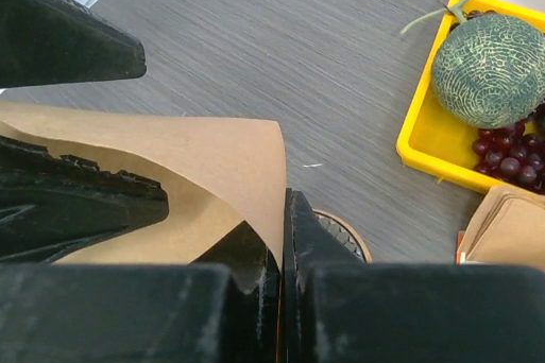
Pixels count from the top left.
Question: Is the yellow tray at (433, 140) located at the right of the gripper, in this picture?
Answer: Yes

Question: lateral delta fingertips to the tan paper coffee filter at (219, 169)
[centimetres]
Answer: Left by 1.7 cm

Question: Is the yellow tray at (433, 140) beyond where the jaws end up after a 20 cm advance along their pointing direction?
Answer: Yes

